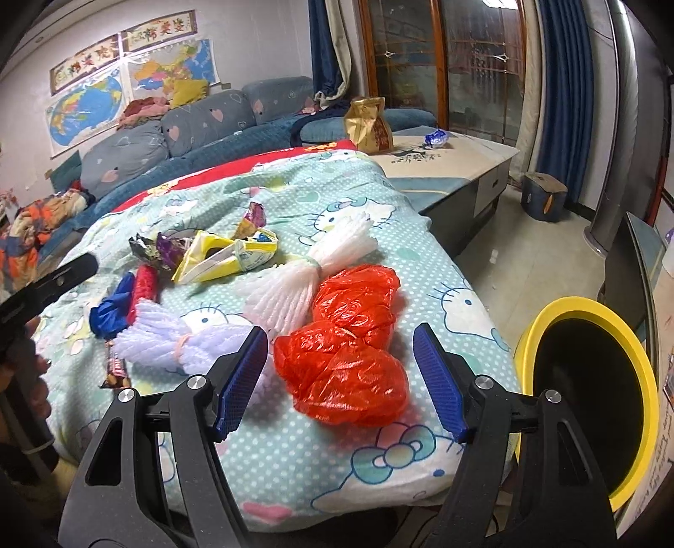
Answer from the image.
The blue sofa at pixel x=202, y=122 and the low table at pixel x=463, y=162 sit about 93 in from each other.
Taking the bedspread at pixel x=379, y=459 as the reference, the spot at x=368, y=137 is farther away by 33 in.
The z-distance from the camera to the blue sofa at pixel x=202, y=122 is 79 in.
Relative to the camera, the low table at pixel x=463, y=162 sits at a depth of 35 in.
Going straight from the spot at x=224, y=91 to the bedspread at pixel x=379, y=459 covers 123 in.
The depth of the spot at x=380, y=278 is 7 in.
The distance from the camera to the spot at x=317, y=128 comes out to 70 in.
